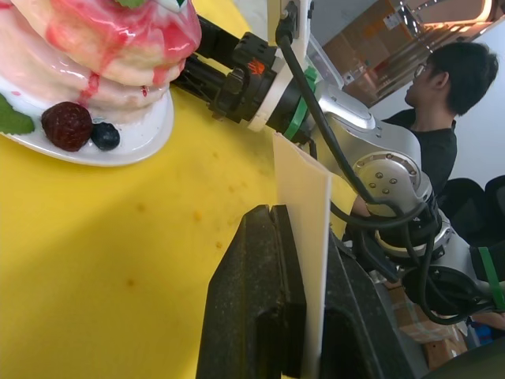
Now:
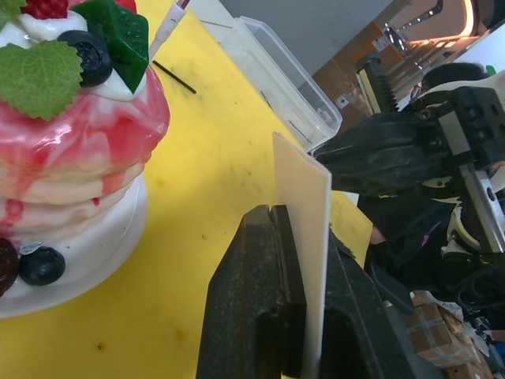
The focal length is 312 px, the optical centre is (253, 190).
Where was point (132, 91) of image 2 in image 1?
[179, 5]
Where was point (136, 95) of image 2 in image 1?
[180, 9]
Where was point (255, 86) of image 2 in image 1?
hidden
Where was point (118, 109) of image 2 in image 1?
[169, 16]
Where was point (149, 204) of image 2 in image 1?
[175, 119]
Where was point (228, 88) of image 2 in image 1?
hidden
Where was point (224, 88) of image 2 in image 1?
hidden
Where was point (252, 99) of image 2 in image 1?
hidden
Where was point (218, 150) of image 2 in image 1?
hidden
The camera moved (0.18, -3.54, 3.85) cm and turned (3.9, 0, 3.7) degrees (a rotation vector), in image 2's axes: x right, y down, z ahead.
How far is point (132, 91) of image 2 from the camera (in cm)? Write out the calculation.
In image 1: (179, 5)
Lens distortion: small
Without the rotation = (179, 5) rotated by (-3.9, 0, -3.7) degrees = (171, 38)
Disparity in y = 38 - 91 = -53 px
Pixels from centre = 38 - 190 = -152 px
Depth = (focal length * move down - pixels from centre * move ahead) / disparity = (312 * (-3.54) - (-152) * 3.85) / (-53) = (-1104.48 - (-585.2)) / (-53) = -519.28 / (-53) = 9.8 cm
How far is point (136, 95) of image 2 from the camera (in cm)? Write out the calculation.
In image 1: (180, 9)
Lens distortion: small
Without the rotation = (180, 9) rotated by (-3.9, 0, -3.7) degrees = (172, 41)
Disparity in y = 41 - 95 = -54 px
Pixels from centre = 41 - 190 = -149 px
Depth = (focal length * move down - pixels from centre * move ahead) / disparity = (312 * (-3.54) - (-149) * 3.85) / (-54) = (-1104.48 - (-573.65)) / (-54) = -530.83 / (-54) = 9.8 cm
